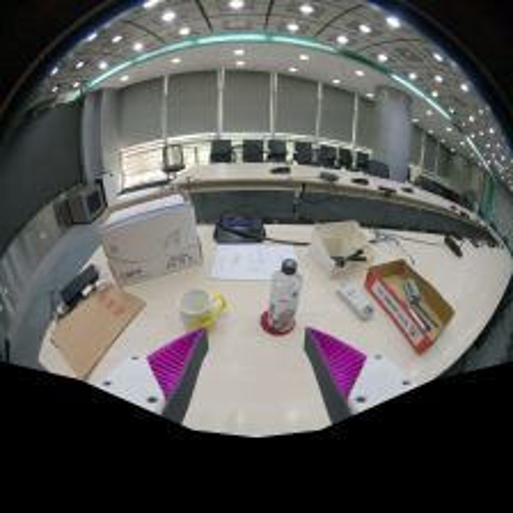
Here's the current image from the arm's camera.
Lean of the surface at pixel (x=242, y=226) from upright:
73 deg
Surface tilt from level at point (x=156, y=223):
88 deg
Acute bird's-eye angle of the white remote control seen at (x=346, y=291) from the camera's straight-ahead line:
25 deg
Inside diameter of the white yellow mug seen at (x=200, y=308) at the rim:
0.075 metres
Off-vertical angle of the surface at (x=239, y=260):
89 deg
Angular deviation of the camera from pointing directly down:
55 deg
